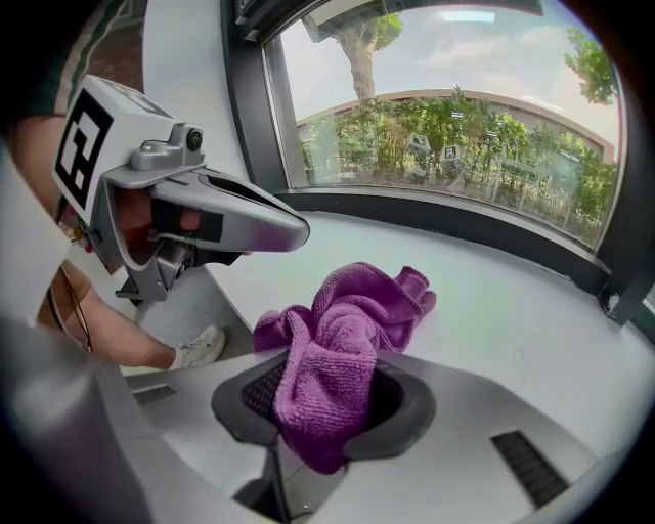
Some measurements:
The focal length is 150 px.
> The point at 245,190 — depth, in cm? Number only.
11.9
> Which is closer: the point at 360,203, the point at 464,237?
point at 464,237
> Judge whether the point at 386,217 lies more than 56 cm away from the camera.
no
